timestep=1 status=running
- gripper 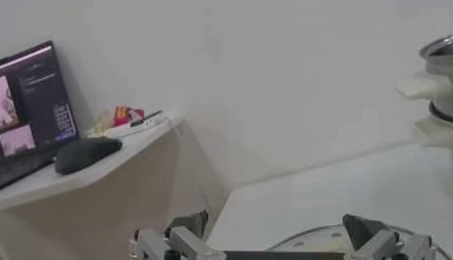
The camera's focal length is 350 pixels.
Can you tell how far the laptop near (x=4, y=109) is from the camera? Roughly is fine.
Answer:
Roughly 89 centimetres
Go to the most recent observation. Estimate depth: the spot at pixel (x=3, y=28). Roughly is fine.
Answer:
Roughly 86 centimetres
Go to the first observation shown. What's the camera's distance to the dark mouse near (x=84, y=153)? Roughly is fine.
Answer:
Roughly 56 centimetres
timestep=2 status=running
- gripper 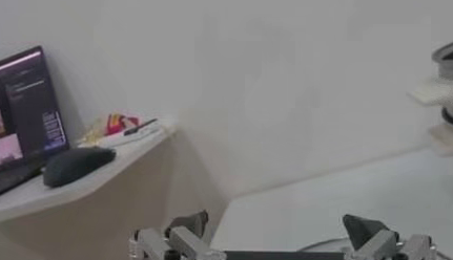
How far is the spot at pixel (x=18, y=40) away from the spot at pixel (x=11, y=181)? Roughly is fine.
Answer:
Roughly 34 centimetres
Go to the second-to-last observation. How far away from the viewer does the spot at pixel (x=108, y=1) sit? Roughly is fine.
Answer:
Roughly 78 centimetres
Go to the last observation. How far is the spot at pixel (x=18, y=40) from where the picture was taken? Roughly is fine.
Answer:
Roughly 82 centimetres
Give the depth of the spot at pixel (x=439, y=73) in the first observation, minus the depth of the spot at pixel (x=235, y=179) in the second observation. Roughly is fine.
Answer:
-42 centimetres
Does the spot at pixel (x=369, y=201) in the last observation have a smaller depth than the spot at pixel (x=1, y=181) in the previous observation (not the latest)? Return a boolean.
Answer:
True
